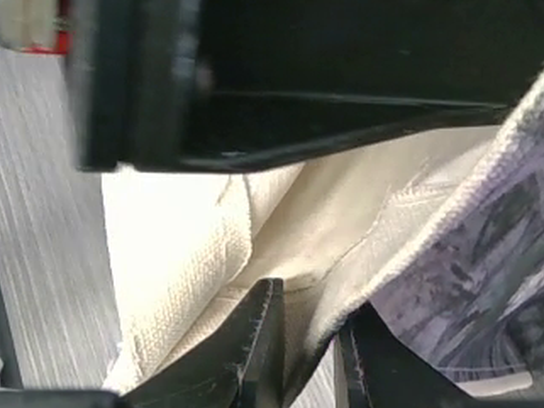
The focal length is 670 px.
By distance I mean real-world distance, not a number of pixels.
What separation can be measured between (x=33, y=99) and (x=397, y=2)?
435 mm

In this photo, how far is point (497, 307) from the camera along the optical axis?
230mm

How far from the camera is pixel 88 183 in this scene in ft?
1.46

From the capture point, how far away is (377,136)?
0.10 metres

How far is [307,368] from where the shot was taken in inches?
5.11

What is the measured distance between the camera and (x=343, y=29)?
9.1cm

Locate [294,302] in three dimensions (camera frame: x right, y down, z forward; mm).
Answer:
(5, 21, 142)

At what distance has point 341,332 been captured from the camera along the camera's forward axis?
0.11m

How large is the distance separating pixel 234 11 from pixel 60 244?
0.38 m

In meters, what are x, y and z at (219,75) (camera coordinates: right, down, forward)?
(-0.007, -0.017, 0.089)

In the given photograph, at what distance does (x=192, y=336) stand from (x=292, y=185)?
0.04 meters

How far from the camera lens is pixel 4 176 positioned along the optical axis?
0.47 meters

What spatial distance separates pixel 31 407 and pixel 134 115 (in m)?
0.05

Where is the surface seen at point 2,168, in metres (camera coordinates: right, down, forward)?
(-0.185, -0.024, 0.470)

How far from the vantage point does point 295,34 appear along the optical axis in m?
0.09

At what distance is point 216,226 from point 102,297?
0.28m

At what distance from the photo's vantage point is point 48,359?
409 millimetres
